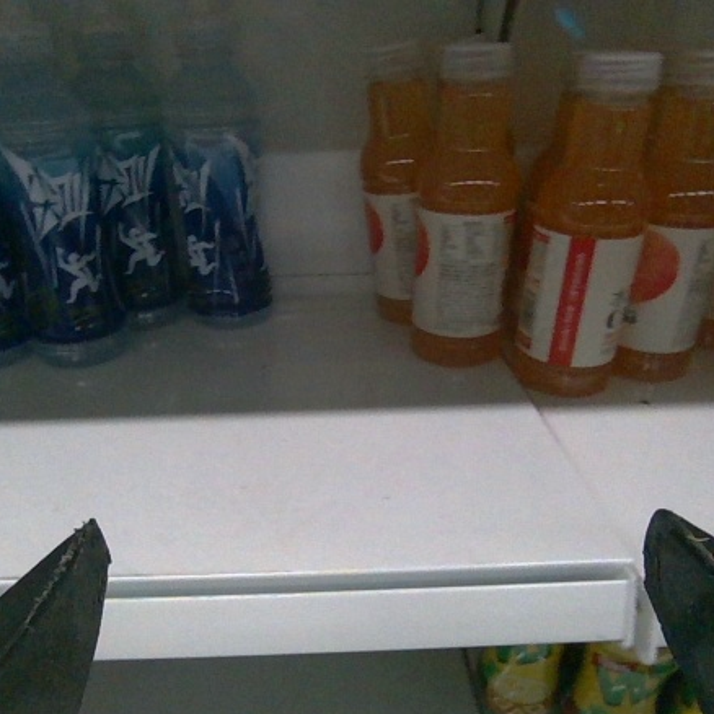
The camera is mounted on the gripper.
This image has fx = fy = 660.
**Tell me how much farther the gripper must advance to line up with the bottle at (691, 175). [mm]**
Approx. 319 mm.

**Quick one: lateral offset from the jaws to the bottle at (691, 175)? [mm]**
Right: 212 mm.

